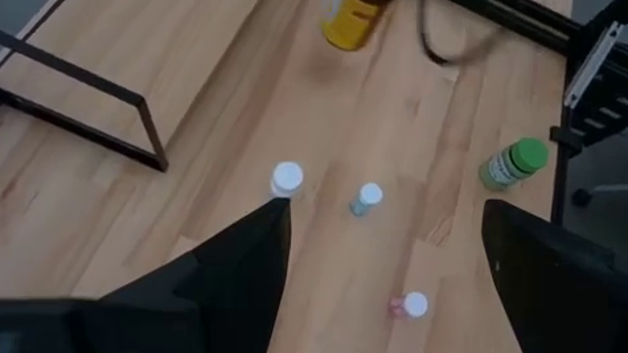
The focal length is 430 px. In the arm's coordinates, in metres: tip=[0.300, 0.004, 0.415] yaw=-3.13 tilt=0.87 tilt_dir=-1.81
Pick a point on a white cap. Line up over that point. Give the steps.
White cap: at (415, 304)
Spot straight below the gripper: (261, 339)
Offset right in the image ≈ 0.160 m
Offset up in the image ≈ 0.034 m
Image right, in the arm's axes = (cos(yaw), sin(yaw)) = (cos(-3.13), sin(-3.13)) = (-1.000, -0.012)
Image up, in the arm's axes = (-sin(yaw), cos(yaw)) = (0.012, -1.000)
Move = offset right × image right + offset up × image up = 0.160 × (-1.000, -0.012) + 0.034 × (0.012, -1.000) = (-0.160, -0.036) m
Target = tip + move = (0.300, 0.004) + (-0.160, -0.036) = (0.140, -0.032) m
Distance to move = √((-0.160)² + (-0.036)²) = 0.164 m
Lined up already (within 0.02 m)? 0.164 ≥ 0.02, so no
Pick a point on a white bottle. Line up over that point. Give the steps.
White bottle: at (369, 197)
Spot straight below the gripper: (261, 339)
Offset right in the image ≈ 0.106 m
Offset up in the image ≈ 0.151 m
Image right, in the arm's axes = (cos(yaw), sin(yaw)) = (cos(-3.13), sin(-3.13)) = (-1.000, -0.012)
Image up, in the arm's axes = (-sin(yaw), cos(yaw)) = (0.012, -1.000)
Move = offset right × image right + offset up × image up = 0.106 × (-1.000, -0.012) + 0.151 × (0.012, -1.000) = (-0.104, -0.152) m
Target = tip + move = (0.300, 0.004) + (-0.104, -0.152) = (0.196, -0.148) m
Distance to move = √((-0.104)² + (-0.152)²) = 0.184 m
Lined up already (within 0.02 m)? 0.184 ≥ 0.02, so no
